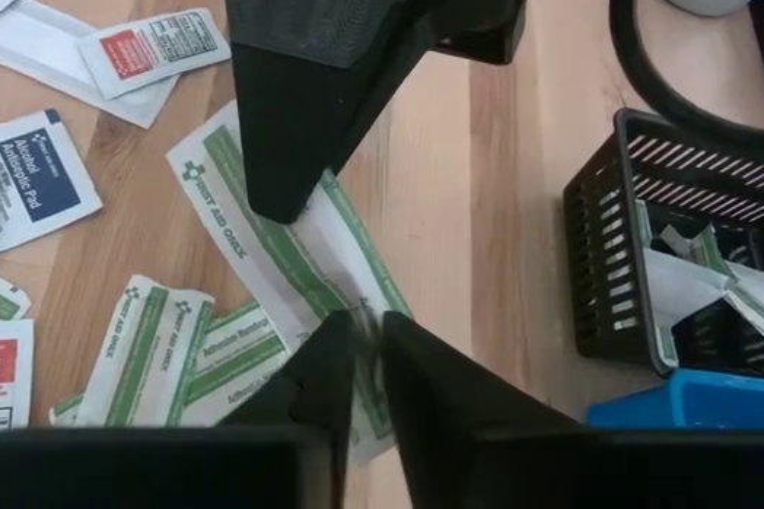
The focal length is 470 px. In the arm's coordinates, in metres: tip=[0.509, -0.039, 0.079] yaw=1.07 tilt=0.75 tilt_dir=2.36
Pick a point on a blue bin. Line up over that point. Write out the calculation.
Blue bin: at (706, 400)
Spot straight below the gripper: (368, 326)
Error right in the image ≈ 0.147 m
Error up in the image ≈ -0.014 m
Image right, in the arm's axes = (cos(yaw), sin(yaw)) = (cos(1.07), sin(1.07)) = (0.480, 0.877)
Image up, in the arm's axes = (-sin(yaw), cos(yaw)) = (-0.877, 0.480)
Move = error right × image right + error up × image up = 0.147 × (0.480, 0.877) + (-0.014) × (-0.877, 0.480) = (0.083, 0.122) m
New position = tip + move = (0.509, -0.039) + (0.083, 0.122) = (0.592, 0.083) m
Length of the move = √(0.083² + 0.122²) = 0.148 m
Lined up before the move (within 0.02 m)? 0.148 ≥ 0.02, so no
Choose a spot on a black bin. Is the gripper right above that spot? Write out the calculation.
Black bin: at (703, 183)
Spot straight below the gripper: (368, 326)
Error right in the image ≈ 0.199 m
Error up in the image ≈ 0.089 m
Image right, in the arm's axes = (cos(yaw), sin(yaw)) = (cos(1.07), sin(1.07)) = (0.480, 0.877)
Image up, in the arm's axes = (-sin(yaw), cos(yaw)) = (-0.877, 0.480)
Move = error right × image right + error up × image up = 0.199 × (0.480, 0.877) + 0.089 × (-0.877, 0.480) = (0.017, 0.217) m
New position = tip + move = (0.509, -0.039) + (0.017, 0.217) = (0.526, 0.178) m
Length of the move = √(0.017² + 0.217²) = 0.218 m
Lined up (within 0.02 m)? 0.218 ≥ 0.02, so no
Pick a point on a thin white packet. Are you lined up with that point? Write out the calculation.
Thin white packet: at (25, 149)
Spot straight below the gripper: (368, 326)
Error right in the image ≈ -0.112 m
Error up in the image ≈ 0.080 m
Image right, in the arm's axes = (cos(yaw), sin(yaw)) = (cos(1.07), sin(1.07)) = (0.480, 0.877)
Image up, in the arm's axes = (-sin(yaw), cos(yaw)) = (-0.877, 0.480)
Move = error right × image right + error up × image up = -0.112 × (0.480, 0.877) + 0.080 × (-0.877, 0.480) = (-0.124, -0.060) m
New position = tip + move = (0.509, -0.039) + (-0.124, -0.060) = (0.385, -0.099) m
Length of the move = √((-0.124)² + (-0.060)²) = 0.138 m
Lined up (within 0.02 m)? 0.138 ≥ 0.02, so no
